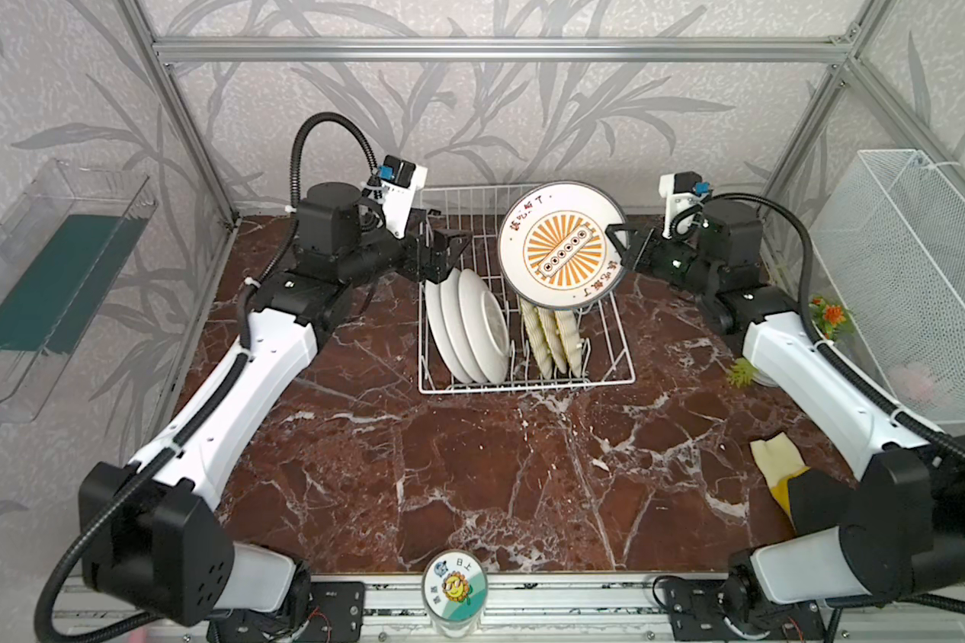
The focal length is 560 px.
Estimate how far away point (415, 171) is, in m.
0.666
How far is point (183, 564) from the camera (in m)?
0.407
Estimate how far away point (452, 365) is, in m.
0.863
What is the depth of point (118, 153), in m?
0.910
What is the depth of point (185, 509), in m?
0.400
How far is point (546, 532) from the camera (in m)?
0.823
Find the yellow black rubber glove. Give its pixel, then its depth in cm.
(791, 480), 85.0 cm
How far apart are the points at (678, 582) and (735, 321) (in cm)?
40.9
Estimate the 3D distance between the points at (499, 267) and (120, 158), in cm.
64.4
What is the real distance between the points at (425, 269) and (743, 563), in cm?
52.2
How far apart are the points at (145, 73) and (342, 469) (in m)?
0.753
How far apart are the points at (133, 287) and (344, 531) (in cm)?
53.6
